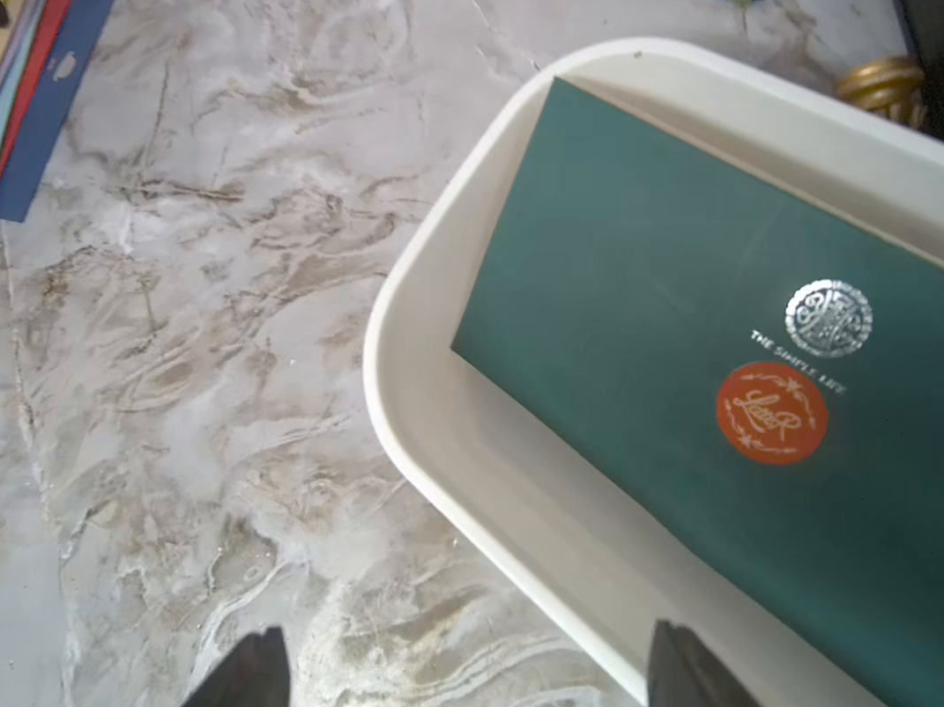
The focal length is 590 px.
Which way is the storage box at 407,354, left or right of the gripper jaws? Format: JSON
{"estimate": "left"}

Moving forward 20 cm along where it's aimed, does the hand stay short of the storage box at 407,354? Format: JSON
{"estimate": false}

